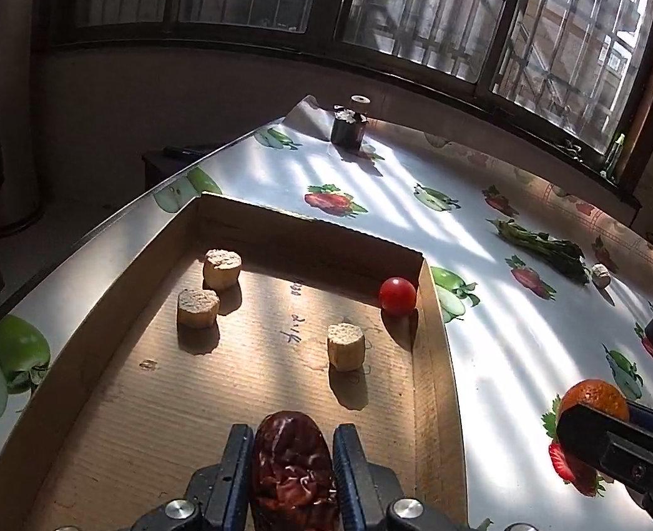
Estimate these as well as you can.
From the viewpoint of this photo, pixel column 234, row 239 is 329 mm away.
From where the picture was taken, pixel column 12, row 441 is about 111 mm away.
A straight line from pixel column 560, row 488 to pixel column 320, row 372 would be 196 mm long.
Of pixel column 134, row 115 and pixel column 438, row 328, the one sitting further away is pixel column 134, row 115.
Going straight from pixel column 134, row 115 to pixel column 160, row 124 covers 141 mm.
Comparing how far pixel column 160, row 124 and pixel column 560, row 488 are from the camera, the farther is pixel column 160, row 124.
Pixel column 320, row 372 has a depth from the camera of 234 mm.
